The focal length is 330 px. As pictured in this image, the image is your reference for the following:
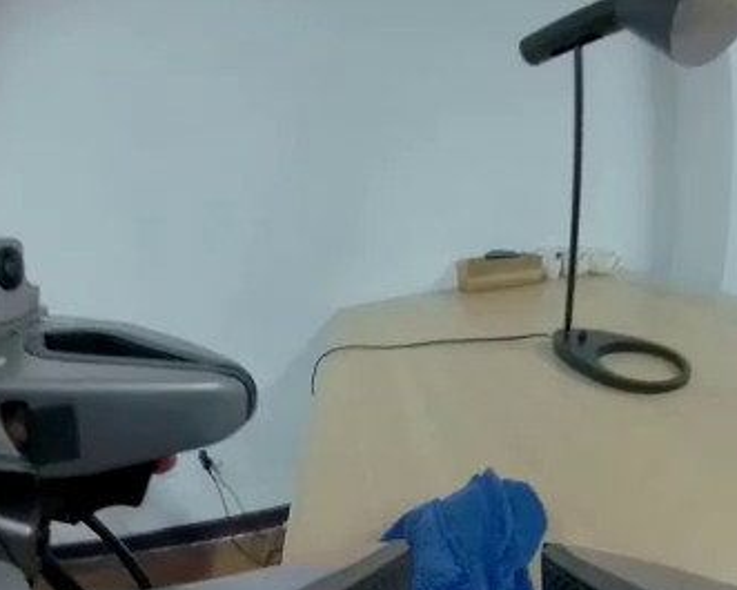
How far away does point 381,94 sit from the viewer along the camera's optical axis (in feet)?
3.079

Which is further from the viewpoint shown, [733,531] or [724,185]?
[724,185]

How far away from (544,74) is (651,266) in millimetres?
798

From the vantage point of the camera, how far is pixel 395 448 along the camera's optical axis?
30.9cm

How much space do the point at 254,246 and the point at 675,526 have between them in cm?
106.5

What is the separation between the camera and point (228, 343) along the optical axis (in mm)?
1052

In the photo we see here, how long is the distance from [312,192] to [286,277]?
244mm

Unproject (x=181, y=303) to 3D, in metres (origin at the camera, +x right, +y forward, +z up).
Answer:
(-0.562, 1.032, -0.008)

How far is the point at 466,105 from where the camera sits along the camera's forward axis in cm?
93.9

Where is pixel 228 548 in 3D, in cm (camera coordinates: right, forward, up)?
(-62.9, 112.5, -94.0)

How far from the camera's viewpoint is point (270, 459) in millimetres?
1125

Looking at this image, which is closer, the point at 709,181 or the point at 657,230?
the point at 709,181

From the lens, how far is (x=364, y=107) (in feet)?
3.101

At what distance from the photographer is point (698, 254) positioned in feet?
2.829

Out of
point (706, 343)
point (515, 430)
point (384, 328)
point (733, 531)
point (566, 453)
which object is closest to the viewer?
point (733, 531)

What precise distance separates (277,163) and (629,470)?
3.397 feet

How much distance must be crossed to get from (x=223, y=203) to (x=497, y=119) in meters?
0.808

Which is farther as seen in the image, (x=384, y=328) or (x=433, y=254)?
(x=433, y=254)

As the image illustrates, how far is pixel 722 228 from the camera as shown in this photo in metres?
0.764

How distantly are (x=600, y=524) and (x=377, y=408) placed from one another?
0.284m

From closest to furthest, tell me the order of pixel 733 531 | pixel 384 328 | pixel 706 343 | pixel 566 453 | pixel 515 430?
1. pixel 733 531
2. pixel 566 453
3. pixel 515 430
4. pixel 706 343
5. pixel 384 328

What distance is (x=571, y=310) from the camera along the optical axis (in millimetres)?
432

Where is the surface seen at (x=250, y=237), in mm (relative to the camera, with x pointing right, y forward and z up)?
(-332, 1003, 166)
